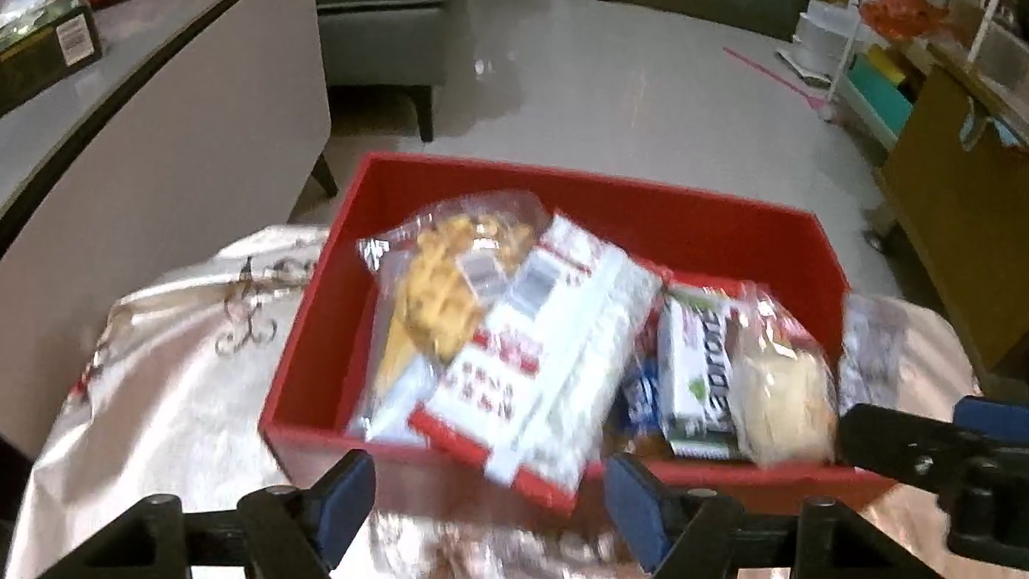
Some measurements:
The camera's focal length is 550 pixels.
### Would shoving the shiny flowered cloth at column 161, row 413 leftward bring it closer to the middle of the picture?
no

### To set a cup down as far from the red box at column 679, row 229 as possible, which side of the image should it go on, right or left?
left

